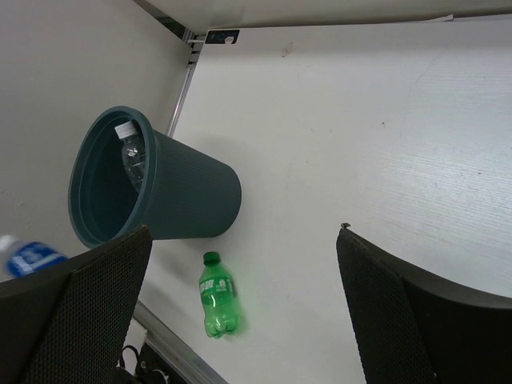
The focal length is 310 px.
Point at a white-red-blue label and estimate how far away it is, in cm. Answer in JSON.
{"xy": [36, 256], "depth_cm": 45.1}
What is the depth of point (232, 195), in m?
0.613
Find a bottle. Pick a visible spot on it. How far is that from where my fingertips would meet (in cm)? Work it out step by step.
Where the fingertips would meet: at (242, 231), depth ~ 14.9 cm
Bottle: at (219, 302), depth ~ 58.0 cm
Ahead = object depth - fingertip depth = 58.0 - 14.9 = 43.1 cm
Right of the fingertips ~ -6.2 cm
Down from the fingertips ~ 17.8 cm
Distance = sqrt(ahead**2 + right**2 + down**2) = sqrt(43.1**2 + (-6.2)**2 + 17.8**2) = 47.0 cm
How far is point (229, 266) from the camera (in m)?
0.631
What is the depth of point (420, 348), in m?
0.073
